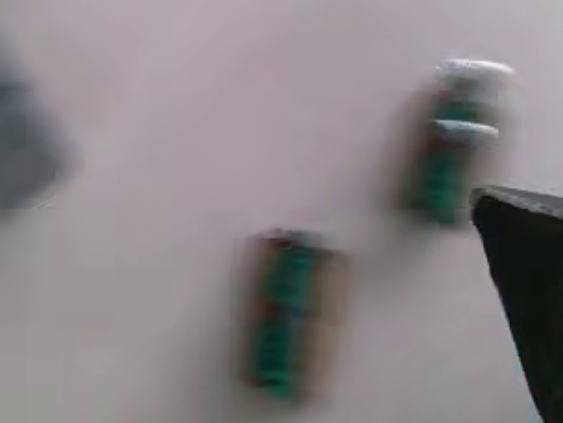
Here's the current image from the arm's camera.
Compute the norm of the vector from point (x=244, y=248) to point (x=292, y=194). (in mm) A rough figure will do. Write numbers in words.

Twenty-three millimetres.

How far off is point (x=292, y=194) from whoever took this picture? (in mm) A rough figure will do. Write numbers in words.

Two hundred thirty-one millimetres.

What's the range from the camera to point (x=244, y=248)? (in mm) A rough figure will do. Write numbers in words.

Two hundred twenty-five millimetres.

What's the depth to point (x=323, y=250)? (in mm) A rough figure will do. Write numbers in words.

Two hundred twenty-five millimetres.

